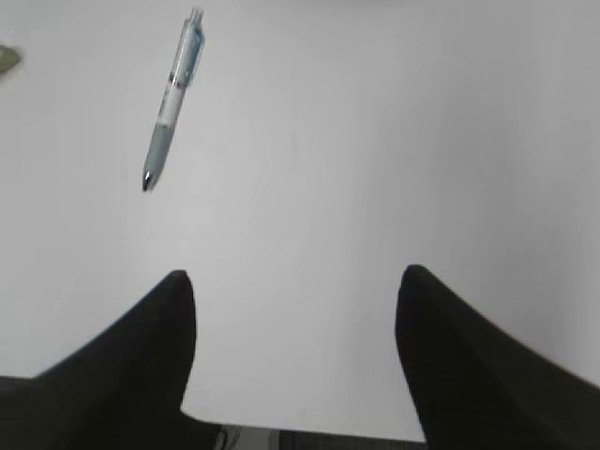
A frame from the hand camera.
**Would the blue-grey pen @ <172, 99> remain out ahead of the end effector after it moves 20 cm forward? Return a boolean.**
True

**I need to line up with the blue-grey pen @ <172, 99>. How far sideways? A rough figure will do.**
About 9 cm left.

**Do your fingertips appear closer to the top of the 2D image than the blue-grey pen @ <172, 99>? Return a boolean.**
False.

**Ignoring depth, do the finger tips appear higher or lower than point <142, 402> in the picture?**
The finger tips are higher in the picture.

